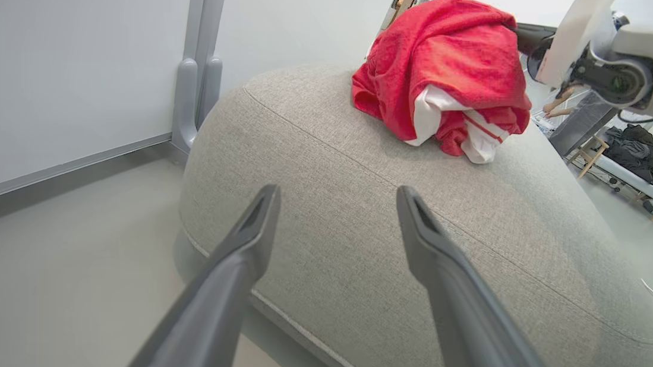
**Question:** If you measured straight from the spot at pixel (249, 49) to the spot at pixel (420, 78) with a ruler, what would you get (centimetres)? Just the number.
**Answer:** 53.5

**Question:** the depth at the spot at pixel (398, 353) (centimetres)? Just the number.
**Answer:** 29.2

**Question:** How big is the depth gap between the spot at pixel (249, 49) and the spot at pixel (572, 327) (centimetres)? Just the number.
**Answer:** 42.7

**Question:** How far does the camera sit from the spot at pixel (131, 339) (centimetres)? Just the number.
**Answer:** 36.9

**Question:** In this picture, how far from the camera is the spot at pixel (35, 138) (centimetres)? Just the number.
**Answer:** 38.5

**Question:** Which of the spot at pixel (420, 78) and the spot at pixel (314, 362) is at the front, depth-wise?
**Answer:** spot at pixel (420, 78)

